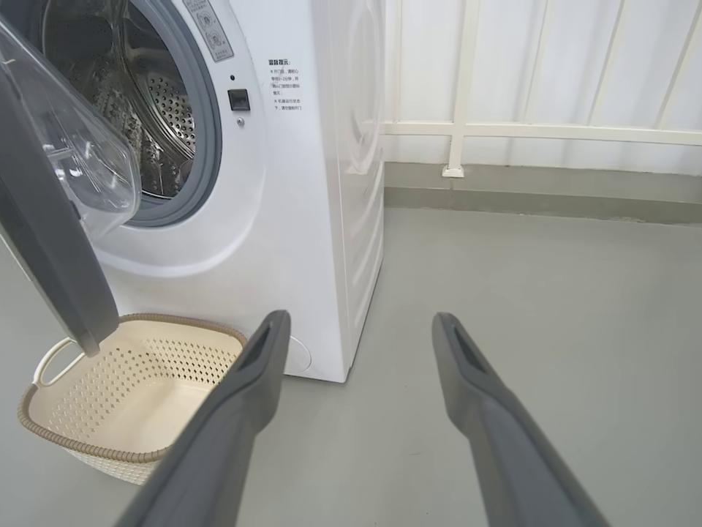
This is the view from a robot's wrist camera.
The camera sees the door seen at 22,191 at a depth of 20.5 cm.
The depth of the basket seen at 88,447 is 39.7 cm.
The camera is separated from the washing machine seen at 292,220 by 42.8 cm.
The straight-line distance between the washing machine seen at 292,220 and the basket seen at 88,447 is 34.7 cm.
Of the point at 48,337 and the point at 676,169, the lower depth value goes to the point at 48,337.
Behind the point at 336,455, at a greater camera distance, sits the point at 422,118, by 64.2 cm.
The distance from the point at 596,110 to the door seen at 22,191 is 127.9 cm.
